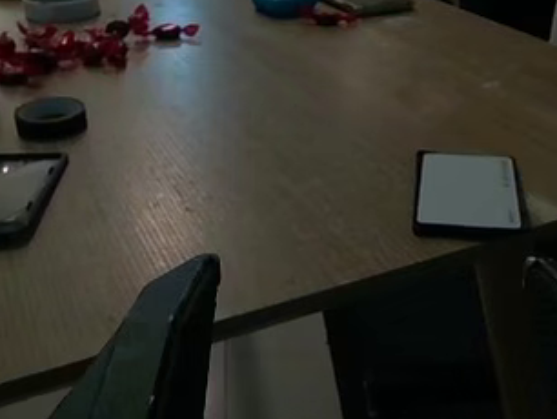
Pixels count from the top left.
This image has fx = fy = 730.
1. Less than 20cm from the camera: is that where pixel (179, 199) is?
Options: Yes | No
No
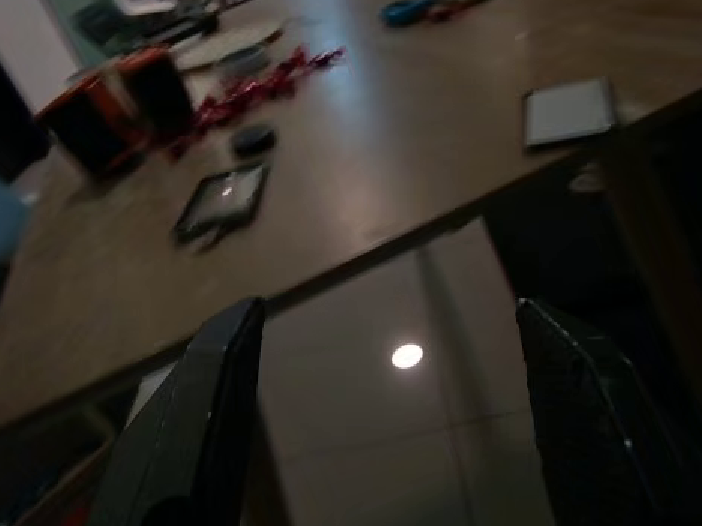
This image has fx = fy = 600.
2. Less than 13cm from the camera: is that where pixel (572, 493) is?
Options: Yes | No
Yes
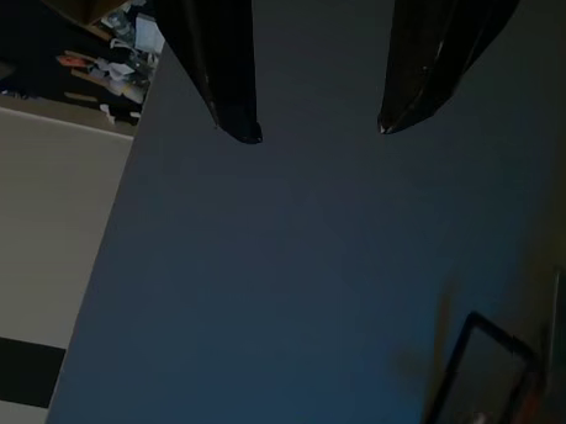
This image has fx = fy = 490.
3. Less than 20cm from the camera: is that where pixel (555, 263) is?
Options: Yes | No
No
